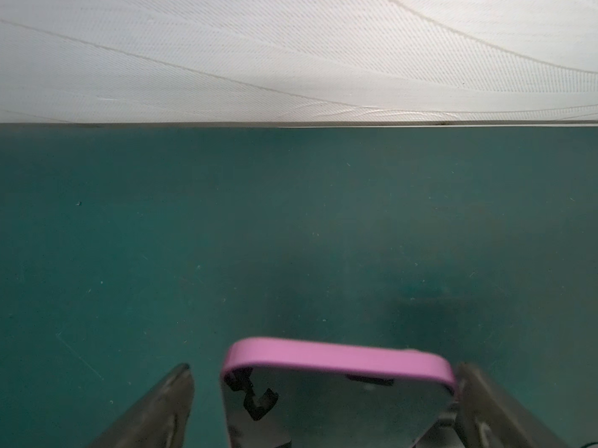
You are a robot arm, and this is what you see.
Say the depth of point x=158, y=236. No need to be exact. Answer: Approximately 27 cm
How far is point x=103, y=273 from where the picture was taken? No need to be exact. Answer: Approximately 26 cm
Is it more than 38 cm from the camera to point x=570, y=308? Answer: Nope
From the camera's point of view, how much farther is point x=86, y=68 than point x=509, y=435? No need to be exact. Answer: Approximately 18 cm
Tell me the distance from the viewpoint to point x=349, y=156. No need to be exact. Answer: Approximately 29 cm
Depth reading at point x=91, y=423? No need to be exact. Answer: Approximately 23 cm
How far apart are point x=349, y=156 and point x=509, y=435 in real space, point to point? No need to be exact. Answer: Approximately 25 cm
